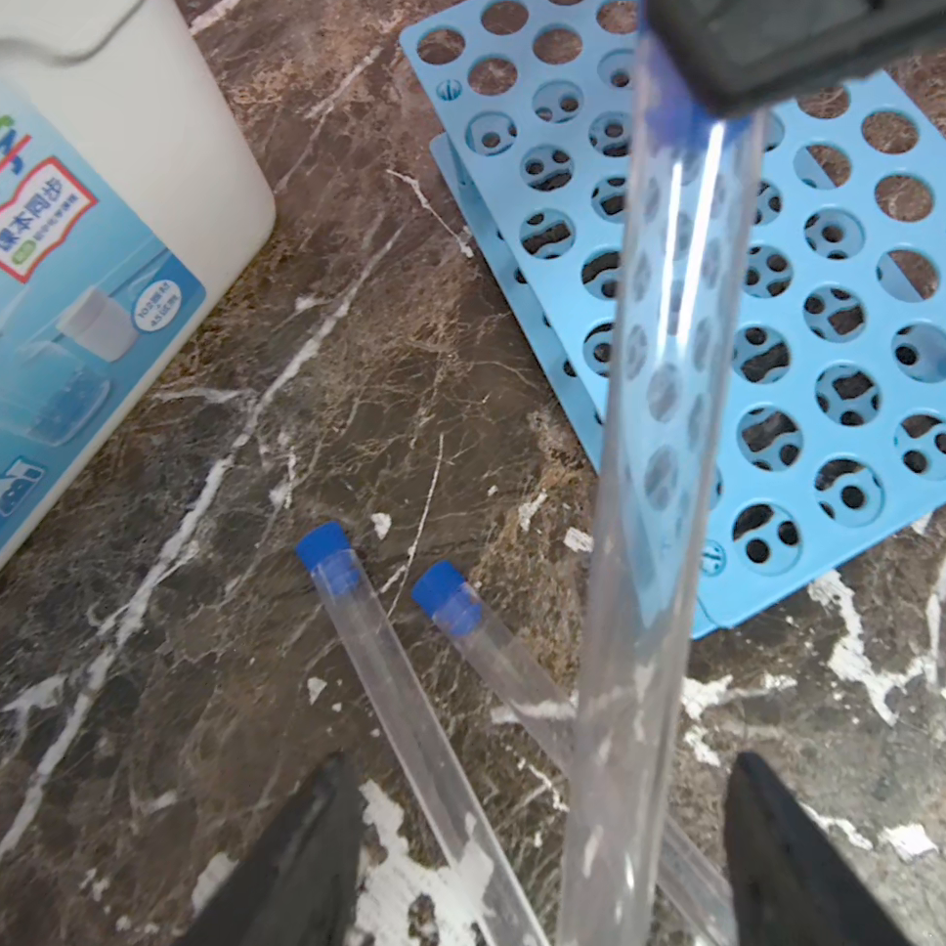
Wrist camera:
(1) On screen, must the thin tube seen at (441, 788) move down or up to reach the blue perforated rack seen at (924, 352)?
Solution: up
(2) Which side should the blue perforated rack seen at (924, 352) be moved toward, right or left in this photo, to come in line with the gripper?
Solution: left
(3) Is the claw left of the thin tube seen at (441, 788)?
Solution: no
